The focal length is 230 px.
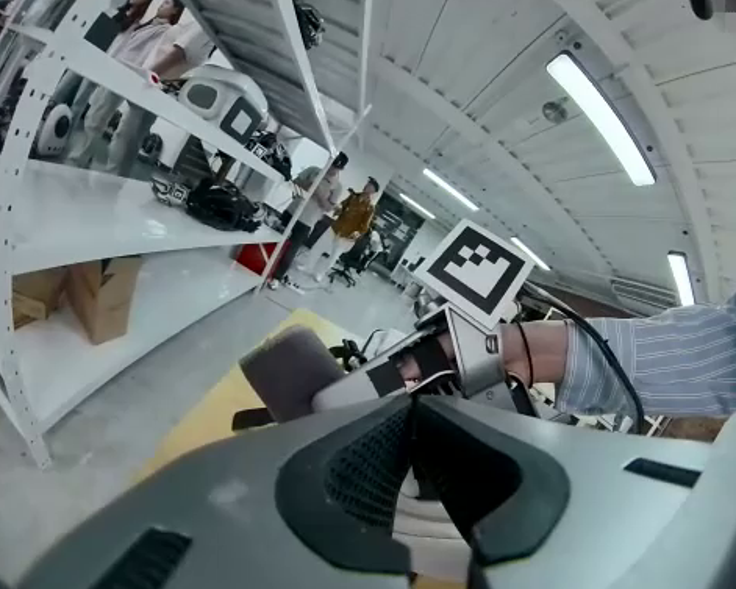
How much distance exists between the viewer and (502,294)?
5.28 inches

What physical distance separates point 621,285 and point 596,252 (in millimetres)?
821

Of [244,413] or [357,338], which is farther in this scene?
[357,338]

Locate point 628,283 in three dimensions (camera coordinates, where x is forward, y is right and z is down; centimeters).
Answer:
(250.6, 430.5, -12.3)

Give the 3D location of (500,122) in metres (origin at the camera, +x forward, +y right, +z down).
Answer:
(2.022, 1.442, -1.977)

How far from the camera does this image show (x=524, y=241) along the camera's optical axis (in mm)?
4237

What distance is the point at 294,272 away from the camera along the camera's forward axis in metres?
3.357

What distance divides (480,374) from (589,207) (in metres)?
3.615

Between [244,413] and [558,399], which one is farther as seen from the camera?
[244,413]

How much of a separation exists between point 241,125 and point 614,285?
518.7cm

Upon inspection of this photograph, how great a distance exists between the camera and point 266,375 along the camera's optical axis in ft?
0.582

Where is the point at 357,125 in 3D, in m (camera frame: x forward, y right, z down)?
(1.872, -0.149, -1.523)

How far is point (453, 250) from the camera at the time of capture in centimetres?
15.4

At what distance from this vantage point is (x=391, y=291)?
5.285 metres

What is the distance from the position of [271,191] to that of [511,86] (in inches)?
100.13

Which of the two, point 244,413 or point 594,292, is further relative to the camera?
point 594,292

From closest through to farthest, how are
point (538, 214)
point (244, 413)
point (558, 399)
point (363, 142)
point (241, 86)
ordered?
1. point (558, 399)
2. point (244, 413)
3. point (241, 86)
4. point (538, 214)
5. point (363, 142)

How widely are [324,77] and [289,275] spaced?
7.574 ft

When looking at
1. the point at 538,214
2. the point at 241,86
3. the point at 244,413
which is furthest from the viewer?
the point at 538,214

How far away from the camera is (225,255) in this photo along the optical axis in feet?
6.717

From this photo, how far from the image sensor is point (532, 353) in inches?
5.80

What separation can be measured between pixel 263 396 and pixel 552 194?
380.3cm

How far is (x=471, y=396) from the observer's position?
0.137 meters
